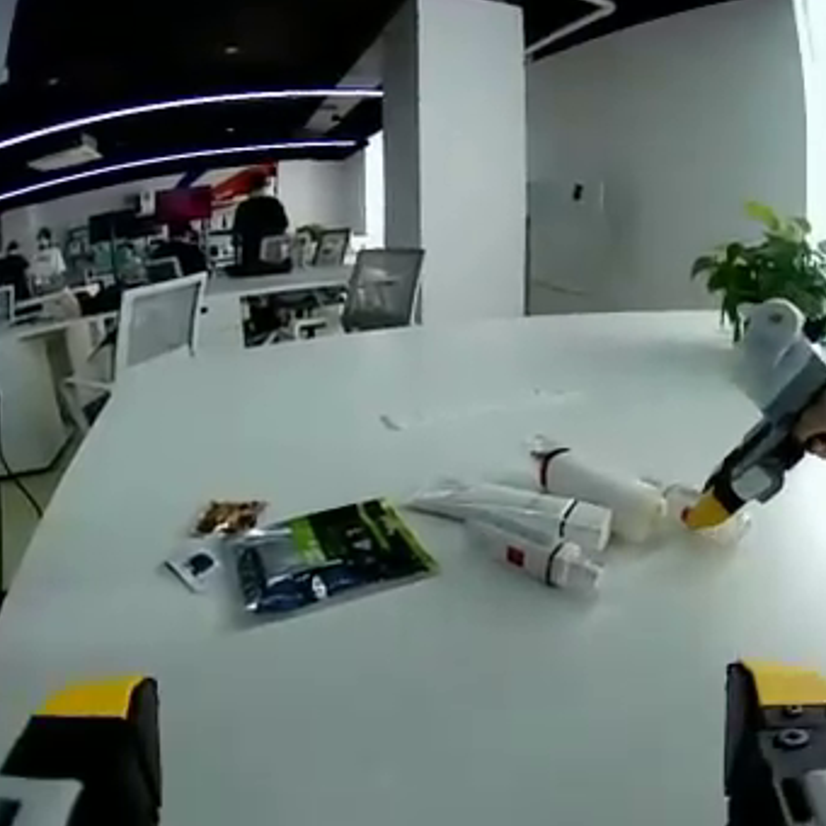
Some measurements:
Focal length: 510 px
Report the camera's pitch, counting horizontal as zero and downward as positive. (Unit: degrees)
21 degrees
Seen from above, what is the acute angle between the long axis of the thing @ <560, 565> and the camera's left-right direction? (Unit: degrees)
45 degrees
